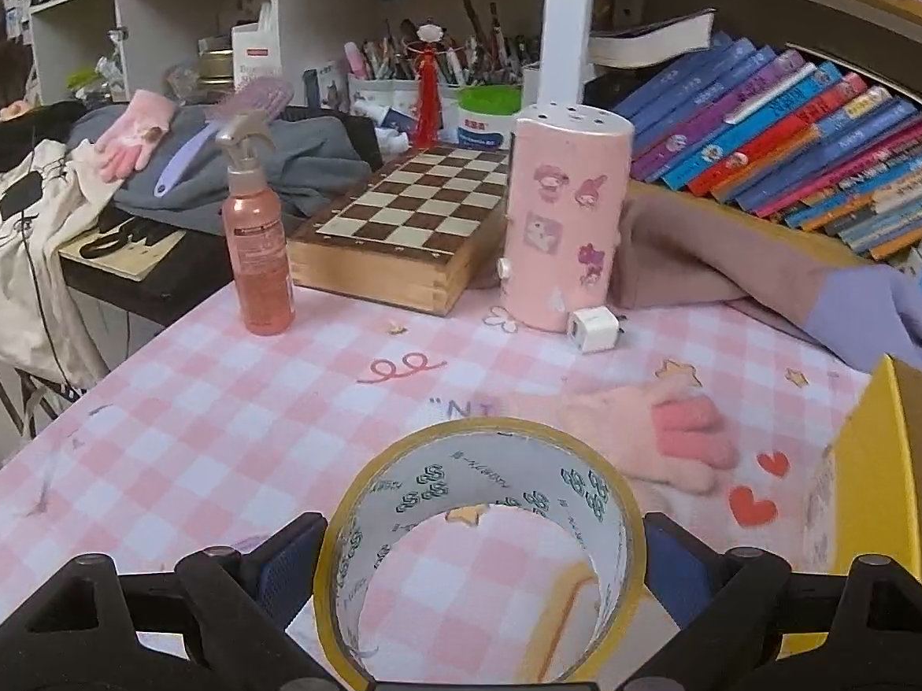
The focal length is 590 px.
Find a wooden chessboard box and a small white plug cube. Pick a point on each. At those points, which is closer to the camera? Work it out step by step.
Wooden chessboard box: at (401, 227), depth ~ 47.1 cm
Small white plug cube: at (591, 330), depth ~ 42.3 cm
Depths: 42.3 < 47.1
Closer to the camera: small white plug cube
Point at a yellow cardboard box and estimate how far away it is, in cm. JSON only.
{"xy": [886, 473], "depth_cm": 21.9}
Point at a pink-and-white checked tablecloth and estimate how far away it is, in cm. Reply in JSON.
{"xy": [201, 441], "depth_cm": 34.8}
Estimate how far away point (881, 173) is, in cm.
47.7
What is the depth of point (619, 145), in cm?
36.4
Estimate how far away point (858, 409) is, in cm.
28.2
